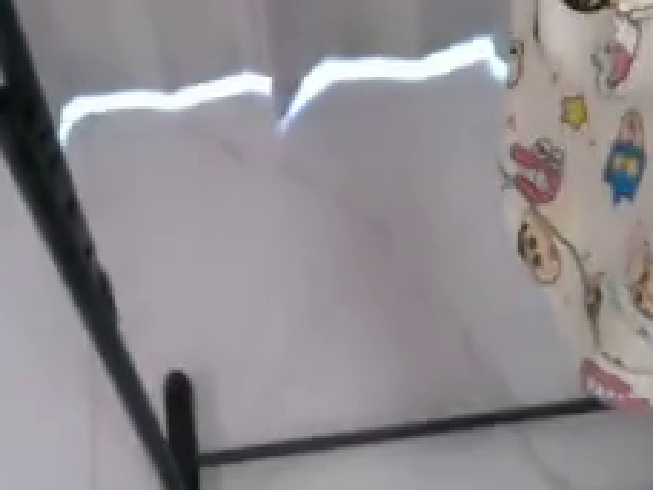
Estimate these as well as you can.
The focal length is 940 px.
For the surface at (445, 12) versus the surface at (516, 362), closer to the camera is the surface at (516, 362).
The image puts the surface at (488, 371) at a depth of 1.27 m.
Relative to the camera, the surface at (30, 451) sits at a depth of 1.20 m.
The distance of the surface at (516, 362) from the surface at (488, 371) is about 0.04 m.
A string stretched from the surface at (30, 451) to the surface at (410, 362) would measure 0.52 m.
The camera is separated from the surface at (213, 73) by 1.58 m.
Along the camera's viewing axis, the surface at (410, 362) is 1.28 m out.
